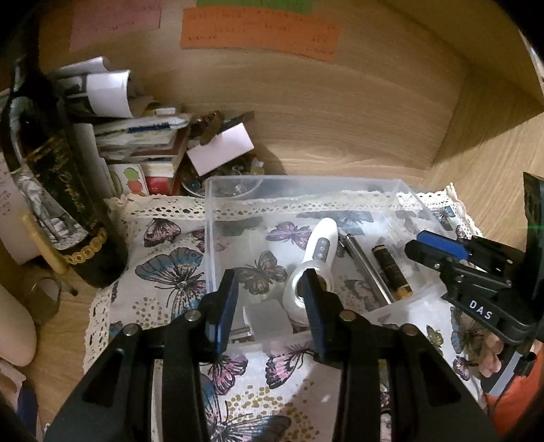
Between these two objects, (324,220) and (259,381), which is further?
(324,220)

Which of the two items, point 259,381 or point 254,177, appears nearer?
point 259,381

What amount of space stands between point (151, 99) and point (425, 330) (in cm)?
43.7

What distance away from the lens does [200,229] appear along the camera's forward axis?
23.1 centimetres

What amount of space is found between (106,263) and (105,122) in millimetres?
144

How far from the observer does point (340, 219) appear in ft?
0.951

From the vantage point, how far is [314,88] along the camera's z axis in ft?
0.842

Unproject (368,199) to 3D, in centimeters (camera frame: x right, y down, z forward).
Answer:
(15.5, -3.4, 31.6)

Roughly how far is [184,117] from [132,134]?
0.053 m

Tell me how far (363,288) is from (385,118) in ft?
0.938

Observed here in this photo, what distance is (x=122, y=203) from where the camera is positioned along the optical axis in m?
0.181

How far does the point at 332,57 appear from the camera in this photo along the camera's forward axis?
22.3 centimetres

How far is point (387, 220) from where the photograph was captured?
292mm

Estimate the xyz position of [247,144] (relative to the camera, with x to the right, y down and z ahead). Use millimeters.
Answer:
(-27, -86, 229)

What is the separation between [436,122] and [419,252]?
1.159 ft

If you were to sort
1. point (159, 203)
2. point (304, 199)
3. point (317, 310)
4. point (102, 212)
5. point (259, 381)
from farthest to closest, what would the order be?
point (304, 199) → point (159, 203) → point (102, 212) → point (259, 381) → point (317, 310)

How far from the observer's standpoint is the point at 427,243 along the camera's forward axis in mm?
163

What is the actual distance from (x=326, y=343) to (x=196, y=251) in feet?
0.590

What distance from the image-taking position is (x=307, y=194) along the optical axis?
10.58 inches

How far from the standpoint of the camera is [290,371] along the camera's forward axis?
0.473 feet

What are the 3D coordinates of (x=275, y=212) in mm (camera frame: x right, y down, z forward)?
(4, -11, 275)

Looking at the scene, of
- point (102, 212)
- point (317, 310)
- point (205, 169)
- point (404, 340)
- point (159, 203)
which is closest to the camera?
point (404, 340)
